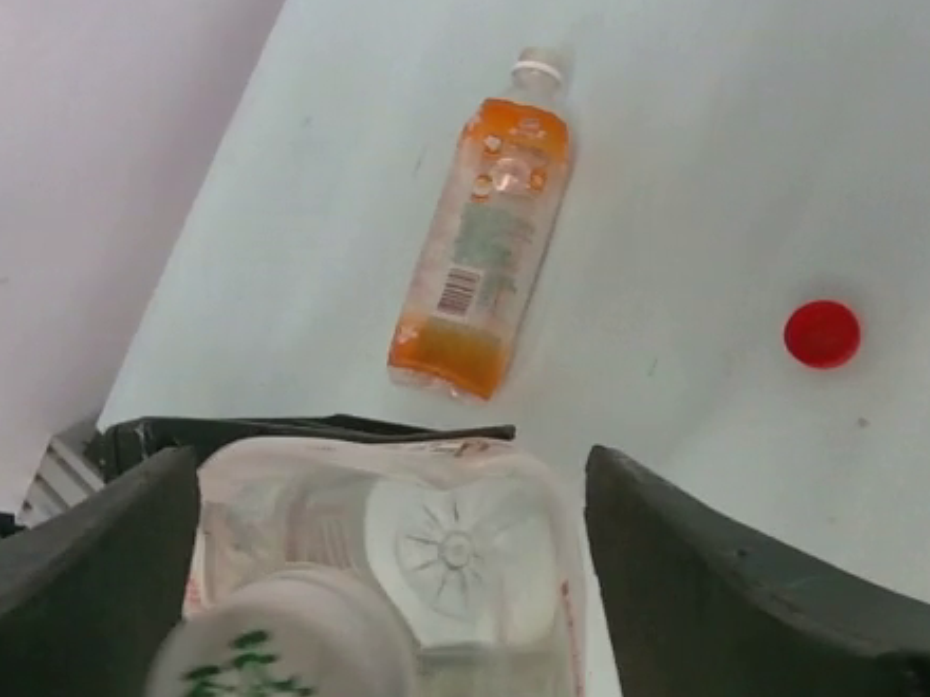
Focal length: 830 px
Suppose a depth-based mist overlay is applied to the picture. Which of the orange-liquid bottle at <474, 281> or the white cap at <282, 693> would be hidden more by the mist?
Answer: The orange-liquid bottle
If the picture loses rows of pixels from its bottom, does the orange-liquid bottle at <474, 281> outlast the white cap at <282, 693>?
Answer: Yes
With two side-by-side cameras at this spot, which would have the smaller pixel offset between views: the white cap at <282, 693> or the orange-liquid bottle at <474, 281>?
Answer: The orange-liquid bottle
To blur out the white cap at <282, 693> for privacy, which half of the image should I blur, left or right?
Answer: Left
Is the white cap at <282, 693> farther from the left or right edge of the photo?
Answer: Right
